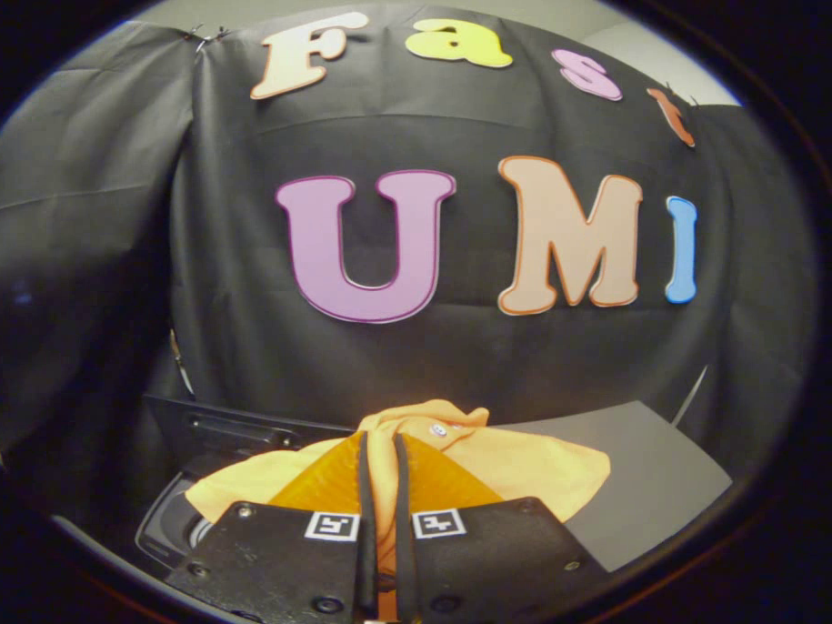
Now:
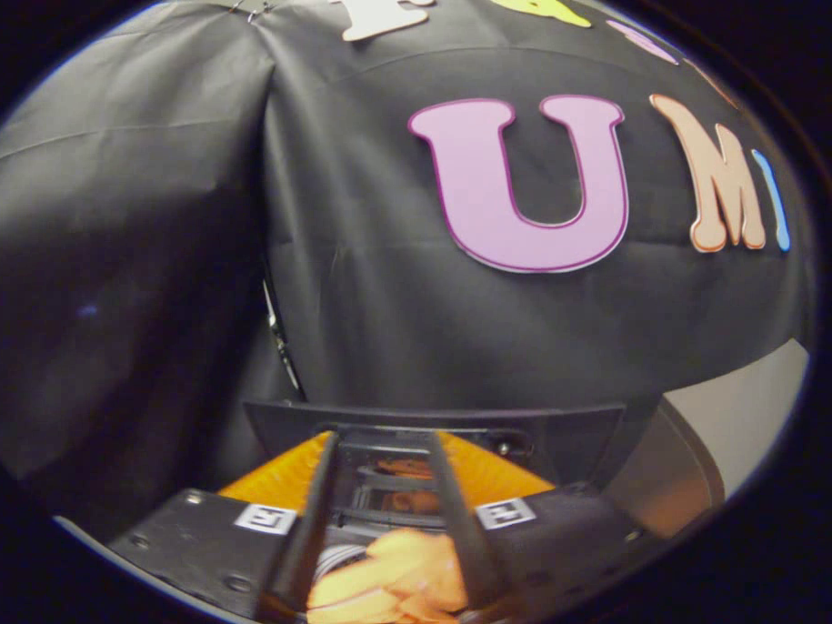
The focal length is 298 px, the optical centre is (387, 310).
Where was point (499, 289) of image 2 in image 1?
[334, 332]
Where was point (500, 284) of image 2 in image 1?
[334, 328]
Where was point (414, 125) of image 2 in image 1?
[278, 197]
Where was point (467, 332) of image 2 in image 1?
[308, 362]
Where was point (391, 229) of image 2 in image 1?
[257, 280]
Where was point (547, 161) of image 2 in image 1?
[374, 234]
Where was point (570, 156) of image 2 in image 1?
[393, 230]
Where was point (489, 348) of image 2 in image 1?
[325, 376]
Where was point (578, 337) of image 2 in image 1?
[397, 373]
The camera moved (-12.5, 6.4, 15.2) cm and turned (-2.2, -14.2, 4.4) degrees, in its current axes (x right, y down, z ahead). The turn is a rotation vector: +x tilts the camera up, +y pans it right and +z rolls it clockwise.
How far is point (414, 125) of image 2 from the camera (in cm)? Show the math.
Match in image 1: (278, 197)
Lens distortion: too large to triangulate
Estimated depth ~ 35.5 cm
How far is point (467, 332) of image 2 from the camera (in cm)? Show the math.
Match in image 1: (308, 362)
Lens distortion: too large to triangulate
Estimated depth ~ 44.1 cm
